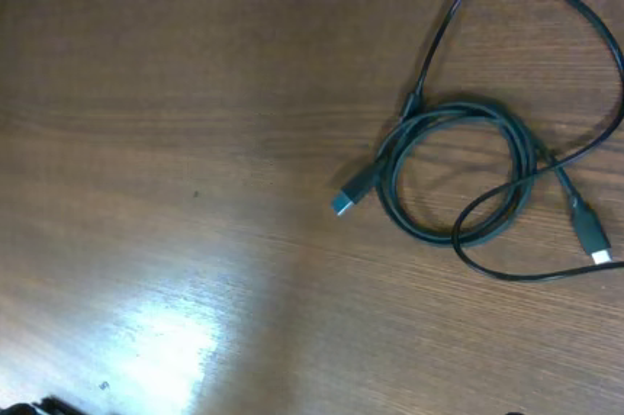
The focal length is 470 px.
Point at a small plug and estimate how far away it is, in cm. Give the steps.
Location: (586, 225)
Edges: (574, 197), (604, 262)
Apparent size = sqrt((604 - 574)^2 + (262 - 197)^2) = 72 px
True size ≈ 3.9 cm
Depth = focal length * true size / apparent size = 470 * 3.9 / 72 = 25.5 cm
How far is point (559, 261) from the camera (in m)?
0.270
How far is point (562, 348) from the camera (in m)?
0.276
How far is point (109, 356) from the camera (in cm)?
50.6
